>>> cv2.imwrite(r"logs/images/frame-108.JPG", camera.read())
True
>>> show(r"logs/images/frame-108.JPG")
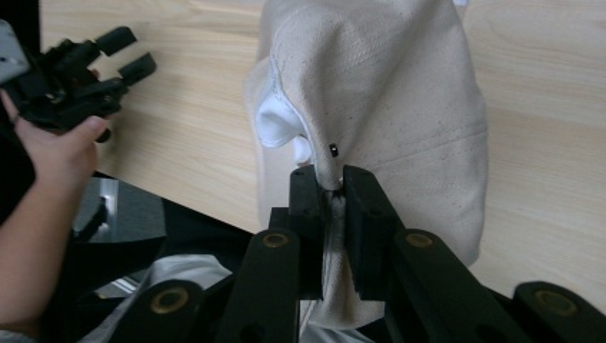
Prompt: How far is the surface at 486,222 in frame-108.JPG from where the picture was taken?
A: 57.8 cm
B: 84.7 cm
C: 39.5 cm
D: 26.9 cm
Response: D

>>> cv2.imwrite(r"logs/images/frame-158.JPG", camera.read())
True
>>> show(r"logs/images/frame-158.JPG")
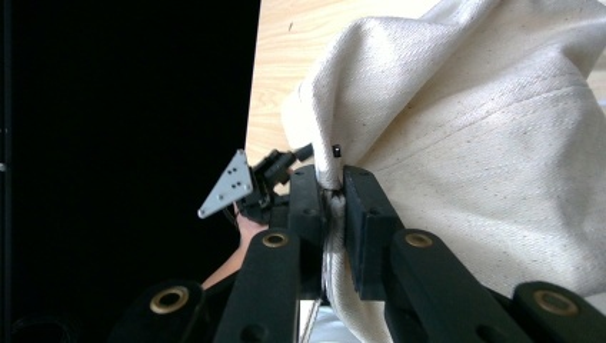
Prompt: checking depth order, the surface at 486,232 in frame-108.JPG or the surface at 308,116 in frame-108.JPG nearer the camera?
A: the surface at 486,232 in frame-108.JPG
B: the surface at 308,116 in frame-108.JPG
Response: B

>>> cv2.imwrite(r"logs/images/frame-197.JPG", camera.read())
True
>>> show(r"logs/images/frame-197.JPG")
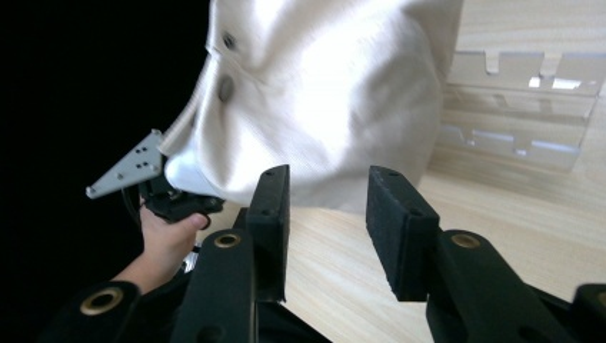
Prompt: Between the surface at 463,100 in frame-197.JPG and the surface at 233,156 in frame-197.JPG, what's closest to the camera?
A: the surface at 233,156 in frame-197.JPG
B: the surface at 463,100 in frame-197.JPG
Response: A

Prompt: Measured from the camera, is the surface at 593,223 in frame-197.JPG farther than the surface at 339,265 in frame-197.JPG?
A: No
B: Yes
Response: A

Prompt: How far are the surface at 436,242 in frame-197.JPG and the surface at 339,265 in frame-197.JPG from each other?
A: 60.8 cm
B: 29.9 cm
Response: B

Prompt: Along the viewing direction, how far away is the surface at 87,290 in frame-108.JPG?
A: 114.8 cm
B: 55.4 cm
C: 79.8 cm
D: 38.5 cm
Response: B

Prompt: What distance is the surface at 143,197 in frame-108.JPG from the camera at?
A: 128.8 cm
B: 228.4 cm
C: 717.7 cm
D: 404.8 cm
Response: A

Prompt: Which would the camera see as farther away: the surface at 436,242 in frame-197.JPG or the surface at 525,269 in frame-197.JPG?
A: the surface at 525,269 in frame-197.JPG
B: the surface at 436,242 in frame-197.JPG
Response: A

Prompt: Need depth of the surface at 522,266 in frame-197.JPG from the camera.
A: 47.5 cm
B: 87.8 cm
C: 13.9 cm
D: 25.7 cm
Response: D

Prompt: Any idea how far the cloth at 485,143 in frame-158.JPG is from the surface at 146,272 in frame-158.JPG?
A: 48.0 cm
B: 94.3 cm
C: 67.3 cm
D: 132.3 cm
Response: D

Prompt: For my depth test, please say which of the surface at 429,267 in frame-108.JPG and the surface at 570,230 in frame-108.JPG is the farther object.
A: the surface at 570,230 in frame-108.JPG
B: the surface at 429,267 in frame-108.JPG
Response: A

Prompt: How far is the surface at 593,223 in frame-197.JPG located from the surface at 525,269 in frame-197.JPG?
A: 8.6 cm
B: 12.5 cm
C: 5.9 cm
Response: C

